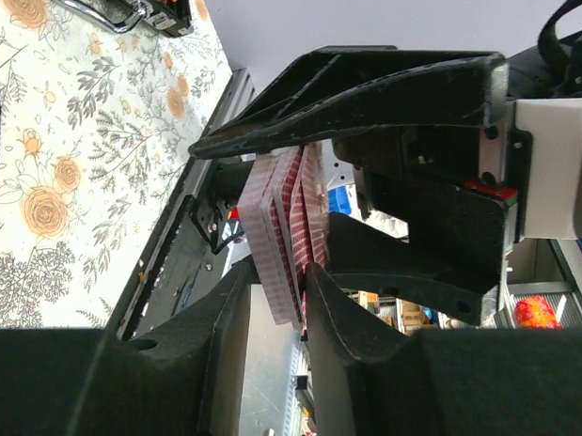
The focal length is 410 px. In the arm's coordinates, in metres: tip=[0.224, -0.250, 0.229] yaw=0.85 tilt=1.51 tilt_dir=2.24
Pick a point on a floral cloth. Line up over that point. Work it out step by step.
Floral cloth: at (109, 97)
Where the gripper would land: (279, 265)
Gap right in the image ≈ 0.090 m (measured parallel to the ground, though from here the point appears left of the landing spot)
Gap up in the image ≈ 0.241 m
Image right, in the arm's axes = (cos(yaw), sin(yaw)) = (cos(0.85), sin(0.85)) = (0.660, 0.751)
Image up, in the arm's axes = (-sin(yaw), cos(yaw)) = (-0.751, 0.660)
Move = gap right × image right + gap up × image up = 0.090 × (0.660, 0.751) + 0.241 × (-0.751, 0.660) = (-0.122, 0.227) m
Goal = tip + move = (0.224, -0.250) + (-0.122, 0.227) = (0.102, -0.023) m
Distance to move = √((-0.122)² + 0.227²) = 0.258 m
Lined up already (within 0.02 m)? 0.258 ≥ 0.02, so no
